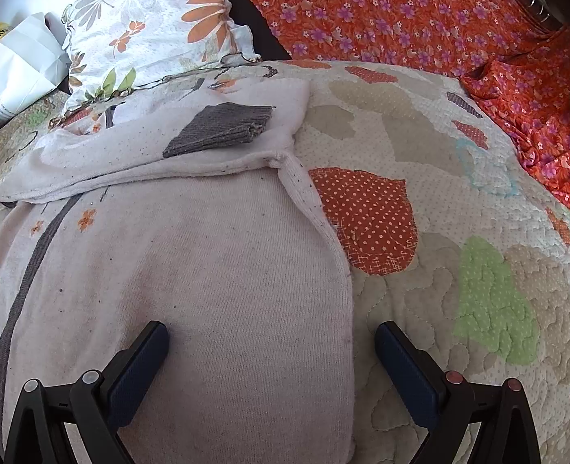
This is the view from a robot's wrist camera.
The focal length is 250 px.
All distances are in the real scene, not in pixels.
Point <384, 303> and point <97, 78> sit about 58.6 cm from each other.
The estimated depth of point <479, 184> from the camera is 18.6 cm.
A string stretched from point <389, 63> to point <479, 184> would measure 39.6 cm.
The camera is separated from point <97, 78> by 32.5 cm.
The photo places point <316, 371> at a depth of 9.0 cm.
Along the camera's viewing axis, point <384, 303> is 11.3 cm out.
